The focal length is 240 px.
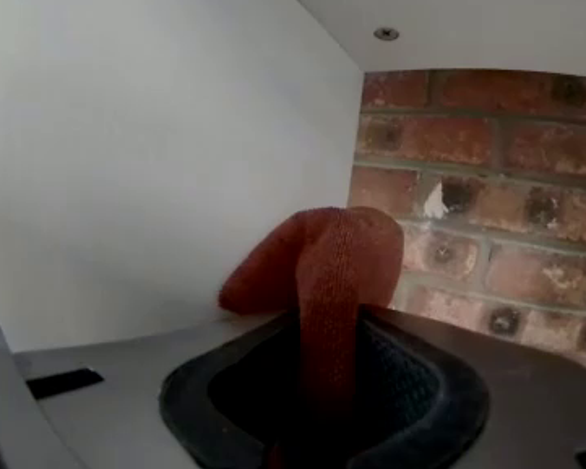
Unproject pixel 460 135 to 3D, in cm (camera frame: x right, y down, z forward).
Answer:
(16.3, -9.2, 19.2)

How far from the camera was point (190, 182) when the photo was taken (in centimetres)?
8.5

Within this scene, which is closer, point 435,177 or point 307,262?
point 307,262

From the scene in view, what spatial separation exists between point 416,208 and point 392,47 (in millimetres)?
162

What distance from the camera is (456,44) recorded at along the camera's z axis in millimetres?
95

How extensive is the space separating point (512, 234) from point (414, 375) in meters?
0.204

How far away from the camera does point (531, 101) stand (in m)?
0.141

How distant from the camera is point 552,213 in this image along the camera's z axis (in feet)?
0.495

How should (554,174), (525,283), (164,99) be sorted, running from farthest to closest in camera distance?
(525,283)
(554,174)
(164,99)

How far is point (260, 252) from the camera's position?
0.123 meters

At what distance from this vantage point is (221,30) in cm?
7.1

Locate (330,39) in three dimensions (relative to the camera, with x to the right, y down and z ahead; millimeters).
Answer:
(20, -119, 120)

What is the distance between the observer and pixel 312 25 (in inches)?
4.12

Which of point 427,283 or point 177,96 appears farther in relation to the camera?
point 427,283

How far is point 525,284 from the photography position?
17.6 centimetres

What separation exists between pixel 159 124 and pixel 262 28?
0.204ft

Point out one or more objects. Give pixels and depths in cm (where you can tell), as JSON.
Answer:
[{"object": "red cloth", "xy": [323, 258], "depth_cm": 10.7}, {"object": "white side wall", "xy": [99, 145]}]

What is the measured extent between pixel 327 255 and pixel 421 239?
173 millimetres
